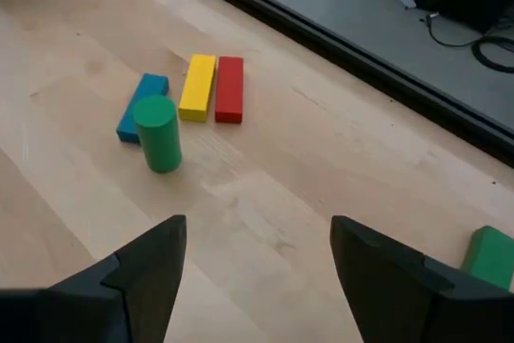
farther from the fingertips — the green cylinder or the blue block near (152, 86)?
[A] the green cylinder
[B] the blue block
[B] the blue block
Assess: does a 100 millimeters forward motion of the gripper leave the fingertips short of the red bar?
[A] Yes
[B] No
[A] Yes
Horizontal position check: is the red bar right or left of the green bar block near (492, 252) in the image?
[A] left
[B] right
[A] left
